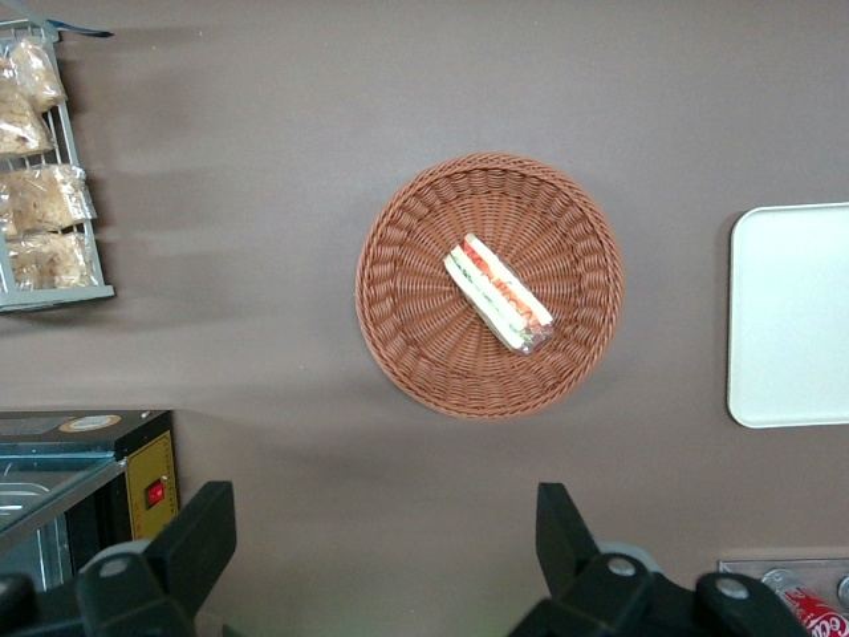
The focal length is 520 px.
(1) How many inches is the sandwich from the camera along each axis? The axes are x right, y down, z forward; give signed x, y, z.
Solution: 2.8, -1.2, 20.5
